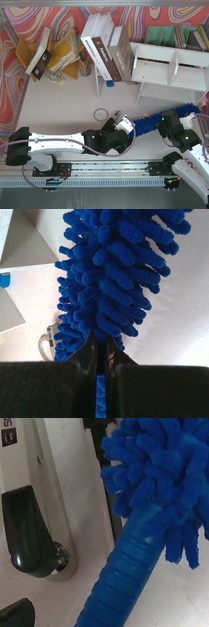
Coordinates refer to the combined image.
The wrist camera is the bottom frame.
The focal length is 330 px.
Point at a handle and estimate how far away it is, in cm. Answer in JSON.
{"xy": [109, 610], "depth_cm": 15.8}
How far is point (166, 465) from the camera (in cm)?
14.7
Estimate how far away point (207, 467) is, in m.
0.15
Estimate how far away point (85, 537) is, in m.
0.29
